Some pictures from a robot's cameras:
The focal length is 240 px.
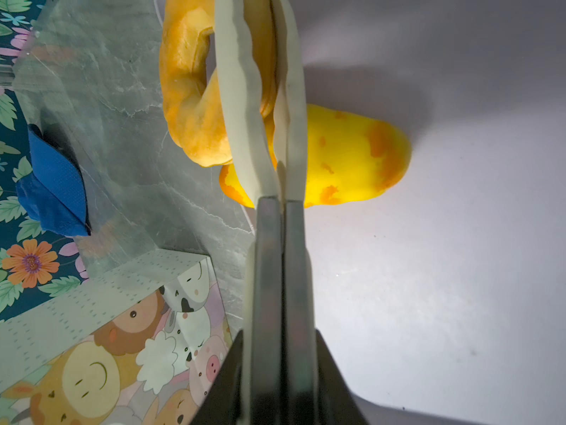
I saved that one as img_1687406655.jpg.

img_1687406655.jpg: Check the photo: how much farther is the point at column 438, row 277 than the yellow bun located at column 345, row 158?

Approximately 1.0 in

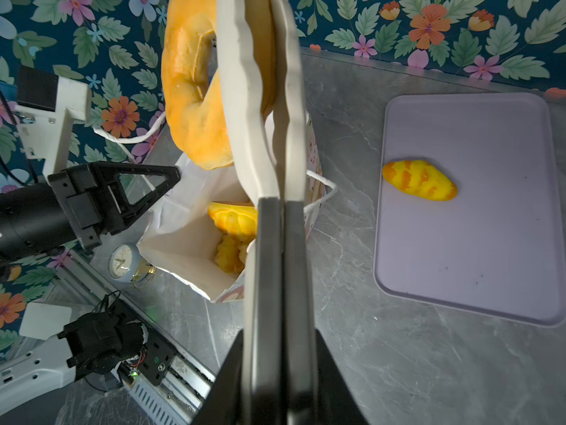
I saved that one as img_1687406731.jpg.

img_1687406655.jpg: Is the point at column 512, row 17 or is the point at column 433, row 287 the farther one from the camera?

The point at column 433, row 287

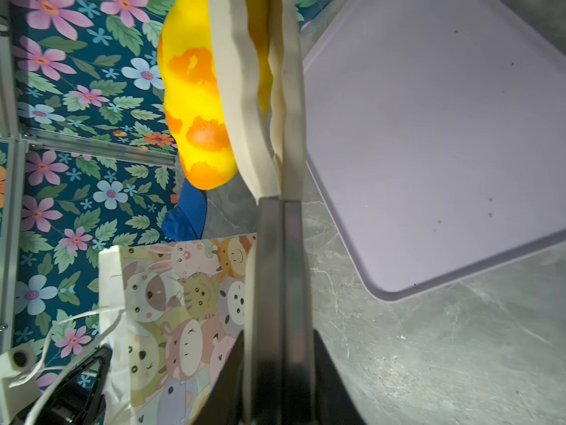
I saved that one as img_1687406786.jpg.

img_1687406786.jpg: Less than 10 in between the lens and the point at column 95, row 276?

No

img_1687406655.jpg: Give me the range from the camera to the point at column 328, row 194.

Approximately 5.2 in

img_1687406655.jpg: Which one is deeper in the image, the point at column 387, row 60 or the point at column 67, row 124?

The point at column 67, row 124

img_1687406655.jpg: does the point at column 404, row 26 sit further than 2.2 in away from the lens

Yes

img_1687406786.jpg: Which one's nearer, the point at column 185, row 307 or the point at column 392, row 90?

The point at column 185, row 307

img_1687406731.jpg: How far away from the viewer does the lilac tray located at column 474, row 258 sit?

Approximately 16.1 in

